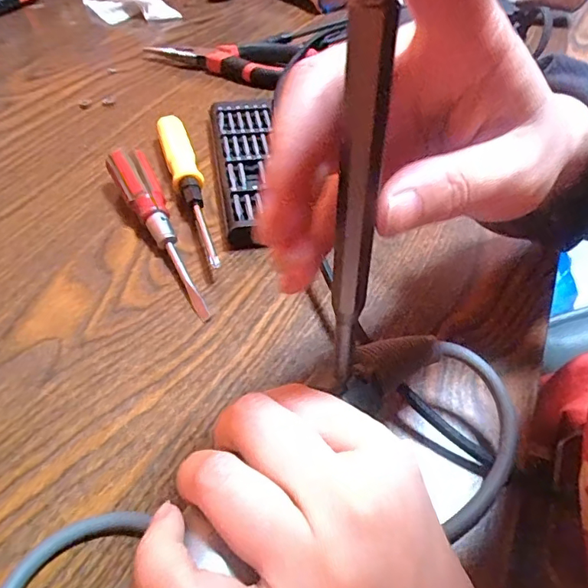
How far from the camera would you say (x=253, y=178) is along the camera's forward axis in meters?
0.339

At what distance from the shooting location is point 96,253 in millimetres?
300

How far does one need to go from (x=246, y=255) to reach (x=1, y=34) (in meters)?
0.385

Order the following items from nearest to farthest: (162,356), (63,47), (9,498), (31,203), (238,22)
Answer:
(9,498), (162,356), (31,203), (63,47), (238,22)

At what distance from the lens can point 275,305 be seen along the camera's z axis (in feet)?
0.912

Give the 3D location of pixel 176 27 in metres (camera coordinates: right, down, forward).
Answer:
(-0.123, -0.278, 0.527)

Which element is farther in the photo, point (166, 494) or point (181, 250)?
point (181, 250)

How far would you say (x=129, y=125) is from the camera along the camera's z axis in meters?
0.399

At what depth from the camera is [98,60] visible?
0.463m

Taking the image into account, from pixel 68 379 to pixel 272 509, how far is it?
0.153 m

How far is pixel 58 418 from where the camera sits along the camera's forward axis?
227mm

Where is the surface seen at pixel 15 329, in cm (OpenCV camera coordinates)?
(-14.3, 1.8, 25.9)

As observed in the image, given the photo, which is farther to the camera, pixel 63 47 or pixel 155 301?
pixel 63 47

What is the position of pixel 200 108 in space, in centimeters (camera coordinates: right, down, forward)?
(-7.7, -15.4, 41.8)

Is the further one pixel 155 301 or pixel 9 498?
pixel 155 301

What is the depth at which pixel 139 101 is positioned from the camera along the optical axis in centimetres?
42.2

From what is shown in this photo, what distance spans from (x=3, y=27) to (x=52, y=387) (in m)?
0.431

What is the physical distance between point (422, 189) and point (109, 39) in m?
0.485

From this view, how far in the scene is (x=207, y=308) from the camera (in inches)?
10.78

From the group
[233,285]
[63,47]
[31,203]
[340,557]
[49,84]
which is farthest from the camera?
[63,47]

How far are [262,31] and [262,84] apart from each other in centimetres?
13.8

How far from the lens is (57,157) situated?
0.362 metres

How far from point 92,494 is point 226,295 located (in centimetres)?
12.0
